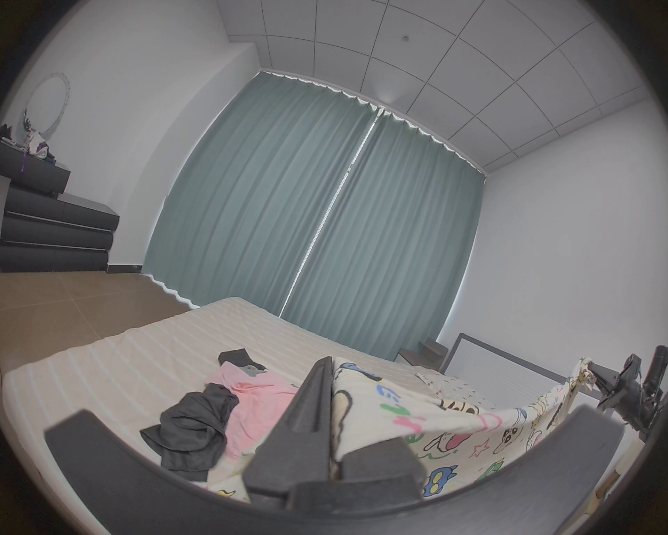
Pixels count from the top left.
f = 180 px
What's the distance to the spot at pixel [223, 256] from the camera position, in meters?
1.526 meters

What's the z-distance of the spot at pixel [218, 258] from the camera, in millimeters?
1522 millimeters

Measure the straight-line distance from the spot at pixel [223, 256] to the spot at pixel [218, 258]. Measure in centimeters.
5.8 centimeters

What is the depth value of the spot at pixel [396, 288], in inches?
66.1 inches

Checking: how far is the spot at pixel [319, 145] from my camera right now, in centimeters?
160.1 centimeters

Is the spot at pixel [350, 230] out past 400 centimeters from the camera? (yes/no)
no

